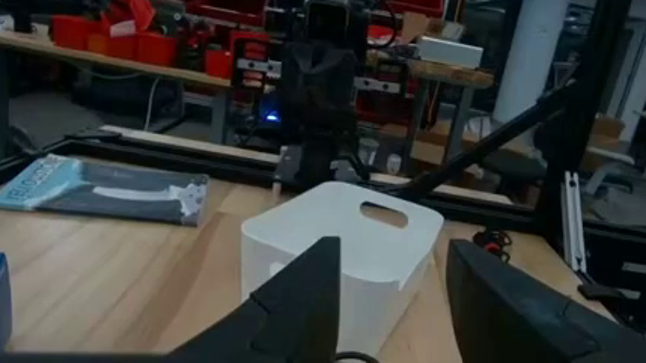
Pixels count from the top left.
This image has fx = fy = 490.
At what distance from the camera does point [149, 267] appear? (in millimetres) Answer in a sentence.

The range from the camera to point [149, 267] is 481mm.

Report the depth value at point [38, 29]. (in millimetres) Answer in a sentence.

Point [38, 29] appears at a camera distance of 2866mm.

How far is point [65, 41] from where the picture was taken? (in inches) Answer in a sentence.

The camera sees point [65, 41] at a depth of 99.3in.

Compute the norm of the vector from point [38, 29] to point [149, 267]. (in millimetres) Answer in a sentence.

The 3D distance between point [38, 29] and point [149, 267] comes to 2944mm.

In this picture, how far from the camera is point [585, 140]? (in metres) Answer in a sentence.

Looking through the camera, point [585, 140] is about 0.683m away.

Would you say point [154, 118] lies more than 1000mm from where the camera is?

yes

